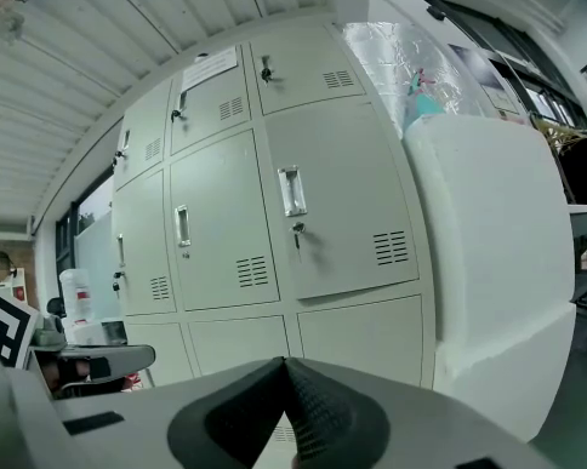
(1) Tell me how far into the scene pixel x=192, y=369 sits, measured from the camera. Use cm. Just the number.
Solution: 38.4
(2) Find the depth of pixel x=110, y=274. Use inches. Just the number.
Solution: 18.4
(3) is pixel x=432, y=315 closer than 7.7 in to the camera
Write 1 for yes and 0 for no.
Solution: 0
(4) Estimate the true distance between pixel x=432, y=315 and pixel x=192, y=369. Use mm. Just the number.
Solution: 629
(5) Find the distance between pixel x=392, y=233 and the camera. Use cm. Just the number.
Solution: 36.0
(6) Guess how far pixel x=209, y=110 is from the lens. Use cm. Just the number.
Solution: 47.6
